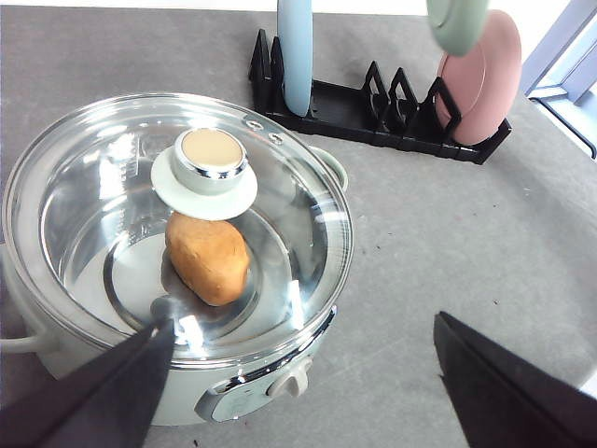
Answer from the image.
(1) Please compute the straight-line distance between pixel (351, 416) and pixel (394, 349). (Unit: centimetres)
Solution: 9.1cm
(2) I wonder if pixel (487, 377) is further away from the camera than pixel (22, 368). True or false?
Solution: false
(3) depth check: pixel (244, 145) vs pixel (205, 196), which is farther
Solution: pixel (244, 145)
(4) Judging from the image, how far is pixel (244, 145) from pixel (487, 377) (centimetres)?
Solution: 31.7cm
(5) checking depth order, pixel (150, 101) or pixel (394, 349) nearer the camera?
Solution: pixel (150, 101)
